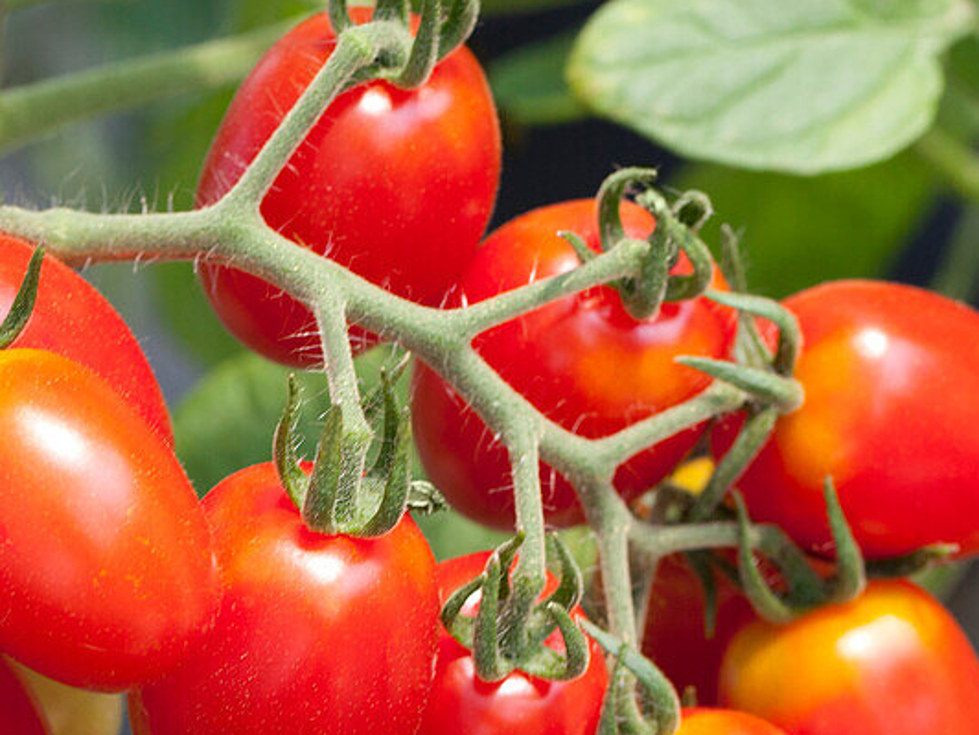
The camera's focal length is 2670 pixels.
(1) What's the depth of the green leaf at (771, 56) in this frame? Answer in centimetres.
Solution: 35.2 cm
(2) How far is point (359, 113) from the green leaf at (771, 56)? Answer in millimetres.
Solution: 89 mm
